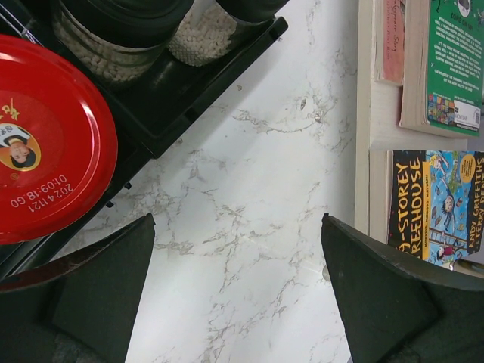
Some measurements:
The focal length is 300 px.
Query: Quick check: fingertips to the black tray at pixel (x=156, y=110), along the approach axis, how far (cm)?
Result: 12.4
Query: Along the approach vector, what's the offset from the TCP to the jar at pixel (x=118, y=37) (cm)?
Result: 6.3
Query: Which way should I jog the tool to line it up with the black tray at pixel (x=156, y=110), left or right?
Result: left
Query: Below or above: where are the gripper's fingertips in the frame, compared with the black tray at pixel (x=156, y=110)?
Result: below
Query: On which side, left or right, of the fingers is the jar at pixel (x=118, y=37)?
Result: left
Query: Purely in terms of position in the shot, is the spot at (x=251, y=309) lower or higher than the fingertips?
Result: lower
